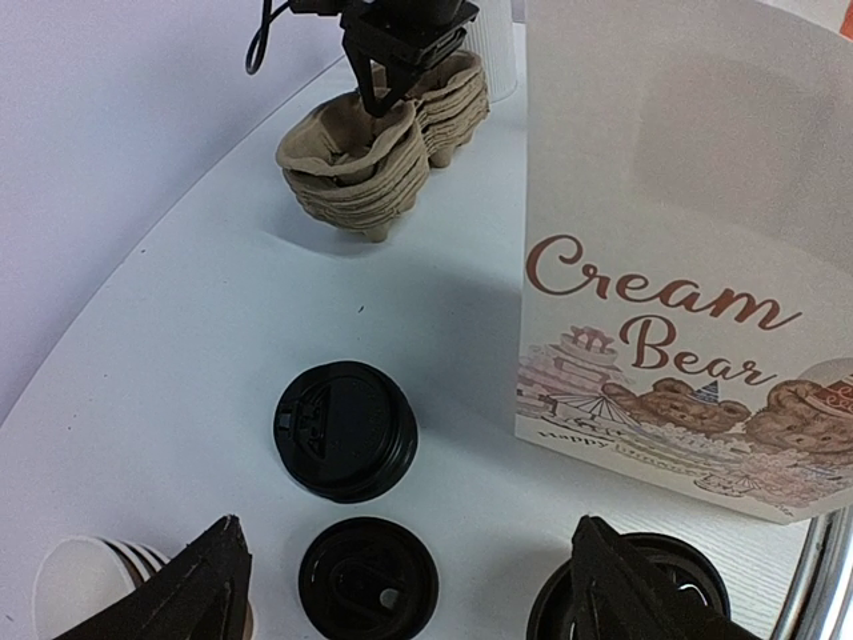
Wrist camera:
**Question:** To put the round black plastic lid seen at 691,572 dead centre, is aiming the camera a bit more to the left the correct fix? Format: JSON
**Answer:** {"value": "no"}

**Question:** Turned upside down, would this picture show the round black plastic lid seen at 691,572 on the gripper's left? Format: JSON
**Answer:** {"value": "yes"}

